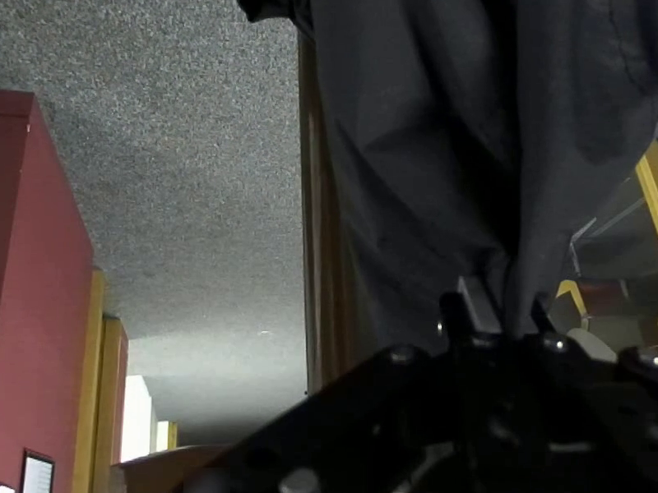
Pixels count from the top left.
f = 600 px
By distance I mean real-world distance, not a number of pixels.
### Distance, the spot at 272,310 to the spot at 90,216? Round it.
Approx. 6 feet

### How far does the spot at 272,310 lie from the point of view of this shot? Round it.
Approx. 15 feet

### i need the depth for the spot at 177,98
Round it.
Approx. 7 feet

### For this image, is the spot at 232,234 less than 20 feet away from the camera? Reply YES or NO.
YES

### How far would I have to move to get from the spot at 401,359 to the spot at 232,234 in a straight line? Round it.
Approx. 11 feet

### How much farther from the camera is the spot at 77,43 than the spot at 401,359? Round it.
Approx. 6 feet

